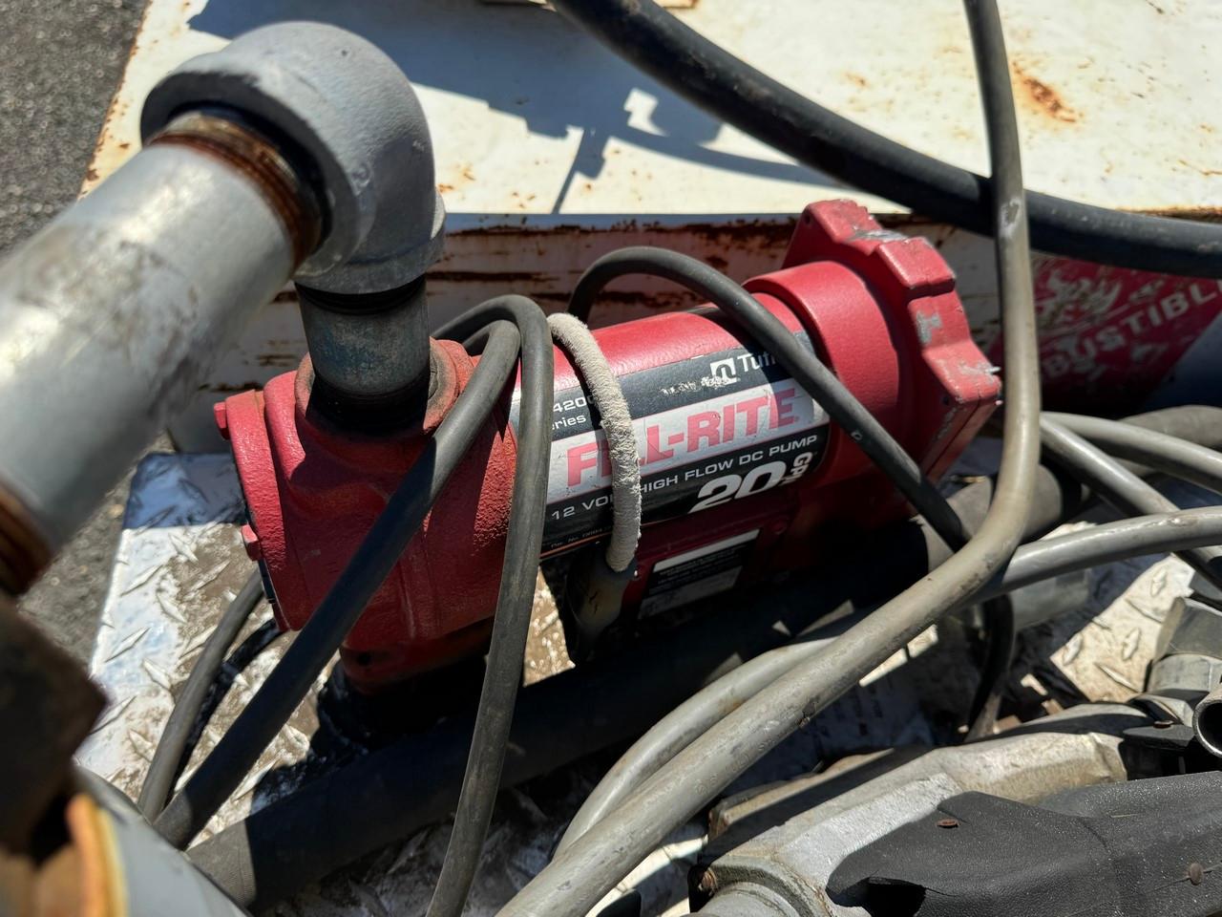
Input: From the camera's point of view, which is nearer: the pipe elbow fitting at (328, 144) or the pump motor housing at (687, 439)?
Output: the pipe elbow fitting
Input: What's the distance to the spot at (494, 40) from the camera position? A rough figure will do. Write numbers in words.
Output: twenty-seven inches
Input: At what distance from the camera does the spot at (593, 405) appear? A rough figure will do. Write numbers in words.
Output: nineteen inches
Input: What's the depth to the spot at (723, 444)? A rough figure will do. Write numbers in words.
Output: nineteen inches
Input: What's the range from the camera to the spot at (570, 49)? A rough figure will do. Write numbers in words.
Output: twenty-seven inches
Input: How far is the spot at (723, 444) away from the pipe elbow fitting at (328, 144)? A rough figure will do. Write numbers in words.
Output: nine inches
Input: Measure the spot at (570, 49) to the pump motor housing at (687, 439), straight line. A rough figure will do. Write numbers in words.
Output: twelve inches
